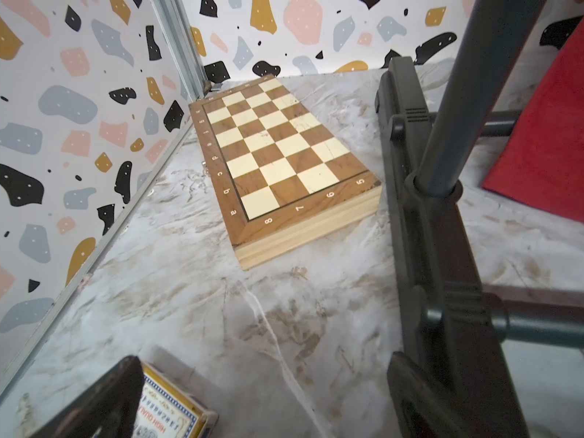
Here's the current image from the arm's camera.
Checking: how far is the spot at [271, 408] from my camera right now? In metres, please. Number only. 0.133
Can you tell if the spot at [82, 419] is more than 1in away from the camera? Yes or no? Yes.
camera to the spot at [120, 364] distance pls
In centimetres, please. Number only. 7.5
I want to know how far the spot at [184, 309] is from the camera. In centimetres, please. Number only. 17.3
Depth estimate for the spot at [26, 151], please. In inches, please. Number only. 9.0
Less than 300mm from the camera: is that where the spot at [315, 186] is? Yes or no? Yes.
